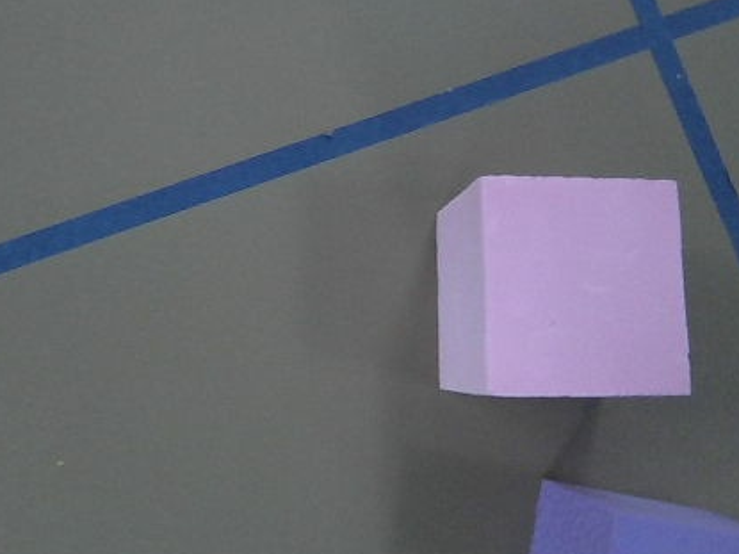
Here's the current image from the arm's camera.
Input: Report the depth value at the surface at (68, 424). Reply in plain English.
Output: The surface at (68, 424) sits about 0.276 meters away.
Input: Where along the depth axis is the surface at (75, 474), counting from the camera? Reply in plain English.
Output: Approximately 0.275 meters.
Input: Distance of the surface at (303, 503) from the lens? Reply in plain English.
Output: Around 0.283 meters.
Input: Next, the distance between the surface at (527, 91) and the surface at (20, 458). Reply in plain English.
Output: About 0.220 meters.
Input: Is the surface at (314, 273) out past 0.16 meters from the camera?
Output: yep
